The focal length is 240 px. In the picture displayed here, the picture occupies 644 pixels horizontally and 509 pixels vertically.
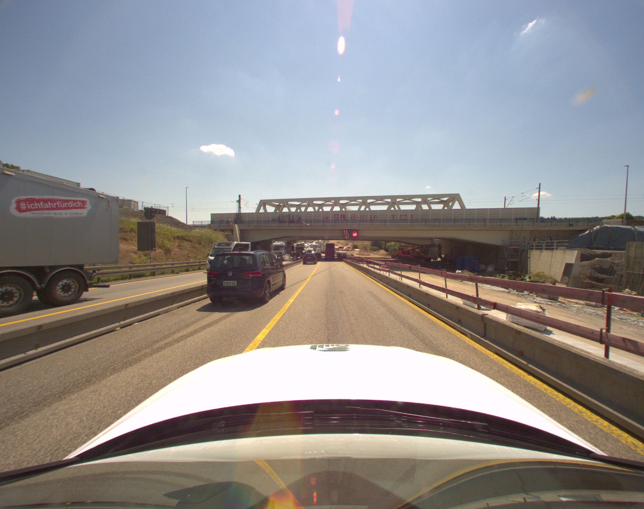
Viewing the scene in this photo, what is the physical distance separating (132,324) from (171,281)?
10.2m

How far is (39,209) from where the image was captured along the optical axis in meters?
6.66

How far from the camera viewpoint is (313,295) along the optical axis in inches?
346

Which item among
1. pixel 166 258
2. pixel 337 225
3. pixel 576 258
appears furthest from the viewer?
pixel 337 225

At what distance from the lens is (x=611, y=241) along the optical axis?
34455 millimetres

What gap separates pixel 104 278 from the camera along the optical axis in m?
8.58

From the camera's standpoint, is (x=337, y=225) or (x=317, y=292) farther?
(x=337, y=225)

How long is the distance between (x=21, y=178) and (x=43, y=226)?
1259 mm

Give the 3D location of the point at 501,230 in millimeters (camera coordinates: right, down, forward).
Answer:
(29081, -3773, 40094)

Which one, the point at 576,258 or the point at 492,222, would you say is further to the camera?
the point at 492,222

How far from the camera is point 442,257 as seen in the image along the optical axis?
58.4m

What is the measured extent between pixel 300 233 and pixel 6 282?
43380 millimetres

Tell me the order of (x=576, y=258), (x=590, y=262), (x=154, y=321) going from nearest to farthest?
(x=154, y=321) < (x=576, y=258) < (x=590, y=262)

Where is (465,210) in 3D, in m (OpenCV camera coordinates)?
(30.04, -9.10, 52.23)

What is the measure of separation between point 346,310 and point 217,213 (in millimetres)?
69114

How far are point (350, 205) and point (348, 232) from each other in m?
25.9

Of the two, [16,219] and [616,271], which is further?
[616,271]

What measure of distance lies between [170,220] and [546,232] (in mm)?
65597

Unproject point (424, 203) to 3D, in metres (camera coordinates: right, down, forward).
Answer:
(26.26, -13.11, 64.33)

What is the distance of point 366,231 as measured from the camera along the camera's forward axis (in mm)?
45954

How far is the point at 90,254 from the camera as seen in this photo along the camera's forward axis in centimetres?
807

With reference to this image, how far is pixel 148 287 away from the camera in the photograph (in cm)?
1158

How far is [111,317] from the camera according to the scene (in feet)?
16.0
